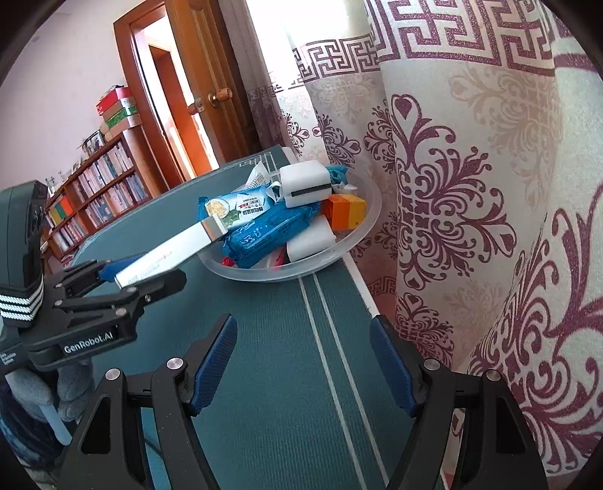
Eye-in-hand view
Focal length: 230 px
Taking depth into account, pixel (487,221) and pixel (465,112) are 2.5 inches apart.
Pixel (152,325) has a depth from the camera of 9.0 inches.
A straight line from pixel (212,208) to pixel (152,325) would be 6.2 inches long.
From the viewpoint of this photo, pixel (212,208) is 9.5 inches away.
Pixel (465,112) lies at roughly 3.1 inches from the camera.
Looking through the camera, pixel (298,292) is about 8.5 inches away.
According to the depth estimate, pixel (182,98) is 74.7 inches from the camera.
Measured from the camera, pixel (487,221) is 4.1 inches away.
